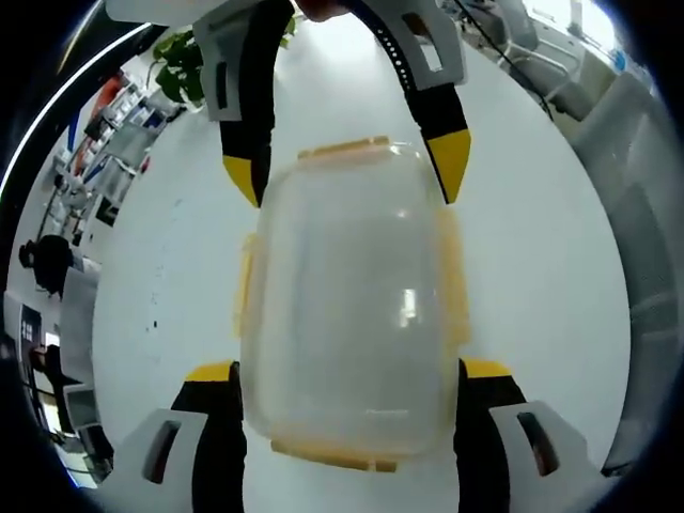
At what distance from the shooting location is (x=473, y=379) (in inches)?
2.92

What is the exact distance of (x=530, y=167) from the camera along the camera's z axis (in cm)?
16.6

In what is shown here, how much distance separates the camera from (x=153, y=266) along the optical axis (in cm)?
27.5

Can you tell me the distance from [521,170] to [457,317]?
16.4 cm

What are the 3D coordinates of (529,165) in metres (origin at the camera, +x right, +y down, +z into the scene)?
(0.191, -0.097, 0.166)

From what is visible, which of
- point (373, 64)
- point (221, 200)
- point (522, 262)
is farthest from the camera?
point (373, 64)

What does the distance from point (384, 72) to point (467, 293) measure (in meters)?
0.366

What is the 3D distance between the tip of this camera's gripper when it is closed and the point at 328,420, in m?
0.082

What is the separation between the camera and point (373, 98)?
259 mm

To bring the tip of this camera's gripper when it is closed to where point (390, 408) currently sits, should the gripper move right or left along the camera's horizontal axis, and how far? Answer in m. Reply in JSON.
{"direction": "right", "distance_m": 0.034}

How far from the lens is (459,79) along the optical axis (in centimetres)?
6.5

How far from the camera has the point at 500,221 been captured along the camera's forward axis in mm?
160

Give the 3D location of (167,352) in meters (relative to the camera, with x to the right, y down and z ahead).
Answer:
(-0.237, 0.125, 0.207)

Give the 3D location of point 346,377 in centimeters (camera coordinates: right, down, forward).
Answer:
(-0.1, 9.2, 15.6)

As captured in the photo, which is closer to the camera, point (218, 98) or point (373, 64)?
point (218, 98)

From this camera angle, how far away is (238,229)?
234 mm

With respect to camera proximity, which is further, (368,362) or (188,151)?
(188,151)

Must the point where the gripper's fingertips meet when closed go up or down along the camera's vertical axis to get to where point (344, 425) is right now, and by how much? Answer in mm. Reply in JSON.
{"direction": "down", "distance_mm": 80}

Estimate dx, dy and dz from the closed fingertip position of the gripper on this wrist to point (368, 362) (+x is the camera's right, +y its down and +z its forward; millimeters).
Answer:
(18, 29, 34)

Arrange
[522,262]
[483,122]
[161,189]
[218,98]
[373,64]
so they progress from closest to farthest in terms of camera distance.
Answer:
[218,98], [522,262], [483,122], [373,64], [161,189]

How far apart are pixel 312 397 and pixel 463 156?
193 mm

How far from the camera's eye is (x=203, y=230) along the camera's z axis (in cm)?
25.5

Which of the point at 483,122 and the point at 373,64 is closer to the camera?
the point at 483,122

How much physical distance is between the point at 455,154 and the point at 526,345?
0.476ft

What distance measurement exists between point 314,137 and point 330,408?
0.953 ft

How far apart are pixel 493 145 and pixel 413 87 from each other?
175mm

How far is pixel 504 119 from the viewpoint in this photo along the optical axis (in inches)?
7.60
